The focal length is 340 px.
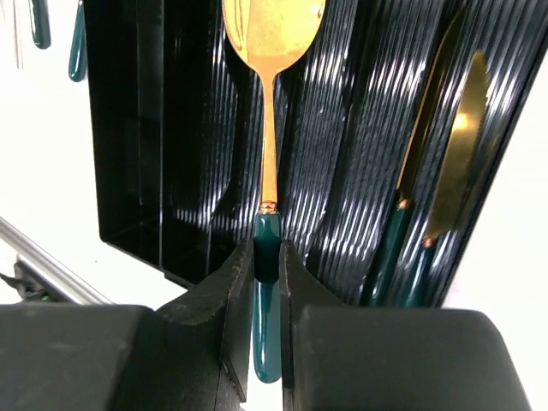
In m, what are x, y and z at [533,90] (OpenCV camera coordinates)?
(0.136, -0.061, 0.179)

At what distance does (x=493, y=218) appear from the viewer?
206mm

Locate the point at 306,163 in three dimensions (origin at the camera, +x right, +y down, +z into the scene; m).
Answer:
(0.018, -0.029, 0.249)

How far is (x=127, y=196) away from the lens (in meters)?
0.335

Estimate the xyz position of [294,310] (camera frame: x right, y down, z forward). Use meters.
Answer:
(0.003, 0.023, 0.073)

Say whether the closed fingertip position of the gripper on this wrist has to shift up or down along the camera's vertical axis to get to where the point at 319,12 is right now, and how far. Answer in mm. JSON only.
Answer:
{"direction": "up", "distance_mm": 92}

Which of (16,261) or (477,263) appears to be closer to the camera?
(477,263)

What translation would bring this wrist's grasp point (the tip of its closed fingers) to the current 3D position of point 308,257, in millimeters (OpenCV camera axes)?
(27, 24, 117)

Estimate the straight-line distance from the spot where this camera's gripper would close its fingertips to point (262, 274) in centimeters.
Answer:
1.4

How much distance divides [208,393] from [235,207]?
226mm

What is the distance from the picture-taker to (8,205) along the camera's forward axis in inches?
20.22

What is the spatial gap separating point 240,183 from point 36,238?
0.408 m

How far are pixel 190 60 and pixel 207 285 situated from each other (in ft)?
0.683

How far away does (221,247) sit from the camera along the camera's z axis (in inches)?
11.53

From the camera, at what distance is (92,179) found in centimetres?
39.1

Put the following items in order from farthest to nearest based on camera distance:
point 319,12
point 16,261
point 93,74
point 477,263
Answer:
point 16,261 > point 93,74 > point 477,263 > point 319,12

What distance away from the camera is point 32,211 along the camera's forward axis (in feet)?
1.587

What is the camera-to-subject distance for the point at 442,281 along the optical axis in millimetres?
208

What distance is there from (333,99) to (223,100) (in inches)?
3.51

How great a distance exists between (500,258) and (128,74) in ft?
1.070

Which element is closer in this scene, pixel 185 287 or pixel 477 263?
pixel 477 263

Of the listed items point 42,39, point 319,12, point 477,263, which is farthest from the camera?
point 42,39

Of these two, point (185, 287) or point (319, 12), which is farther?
point (185, 287)

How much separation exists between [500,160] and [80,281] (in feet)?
1.699

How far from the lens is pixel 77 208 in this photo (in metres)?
0.423

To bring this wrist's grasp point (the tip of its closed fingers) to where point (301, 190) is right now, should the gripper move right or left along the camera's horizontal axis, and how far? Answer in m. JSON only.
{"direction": "right", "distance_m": 0.021}

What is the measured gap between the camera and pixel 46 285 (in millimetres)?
515
